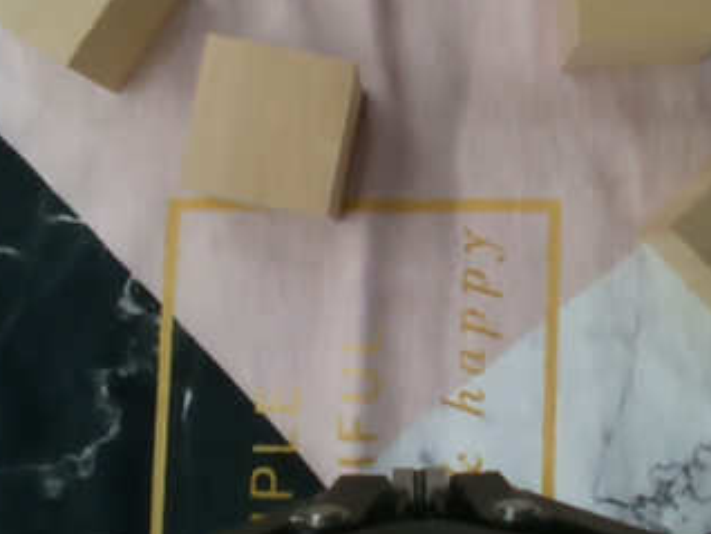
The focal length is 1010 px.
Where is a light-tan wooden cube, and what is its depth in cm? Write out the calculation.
Position in the image: (280, 94)
Edges: (194, 113), (352, 142)
Size in the image = √((352 − 194)² + (142 − 113)²) = 161 px
Real size ≈ 6.1 cm
Distance from the camera = focal length × real size / size in the image = 1010 × 6.1 / 161 = 38.3 cm
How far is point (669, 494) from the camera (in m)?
0.433
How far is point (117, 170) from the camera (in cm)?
44.0
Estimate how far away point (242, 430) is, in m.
0.434
